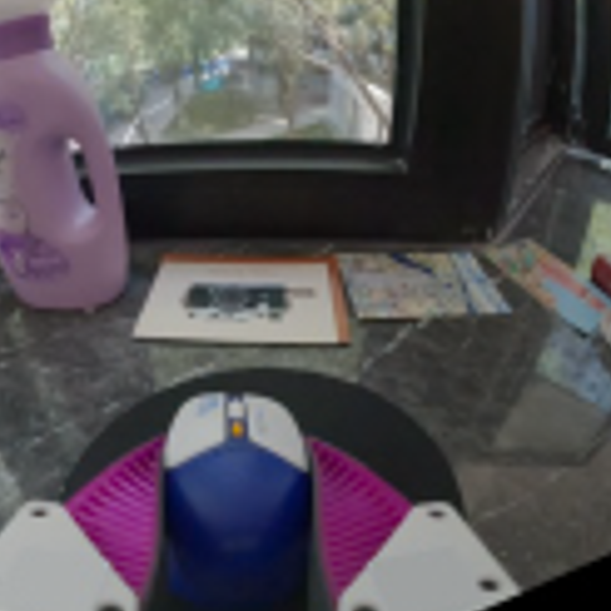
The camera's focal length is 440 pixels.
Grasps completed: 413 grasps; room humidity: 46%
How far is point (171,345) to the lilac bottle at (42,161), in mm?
166 mm
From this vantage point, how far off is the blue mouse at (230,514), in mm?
114 mm
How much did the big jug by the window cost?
Can't tell from the photo
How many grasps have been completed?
413 grasps have been completed.
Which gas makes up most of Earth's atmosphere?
Nitrogen
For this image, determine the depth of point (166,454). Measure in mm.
131 mm
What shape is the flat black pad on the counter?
Round
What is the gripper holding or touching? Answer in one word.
Mouse
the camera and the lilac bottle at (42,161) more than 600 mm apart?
No
